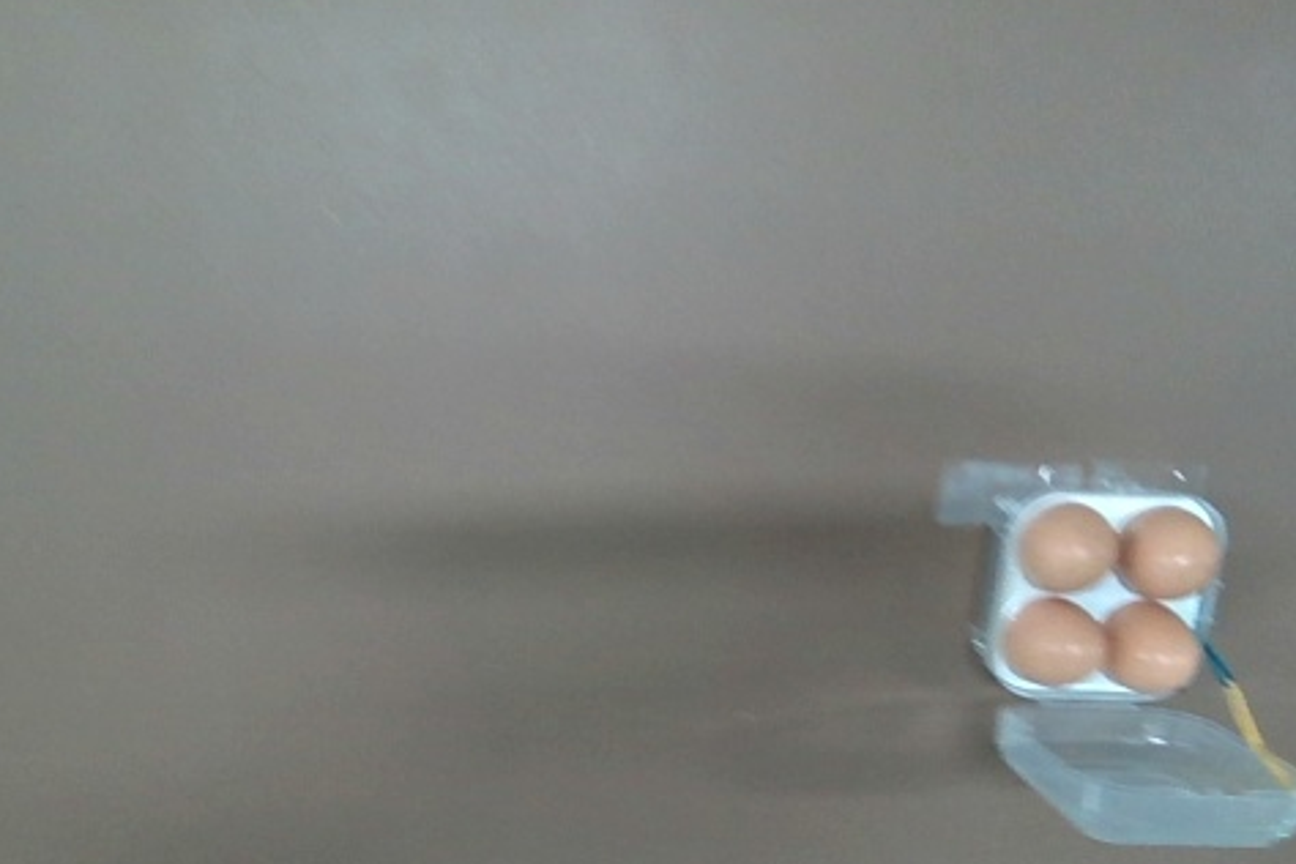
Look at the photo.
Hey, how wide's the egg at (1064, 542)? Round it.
4 cm or so.
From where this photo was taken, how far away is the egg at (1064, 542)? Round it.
It's 47 cm away.
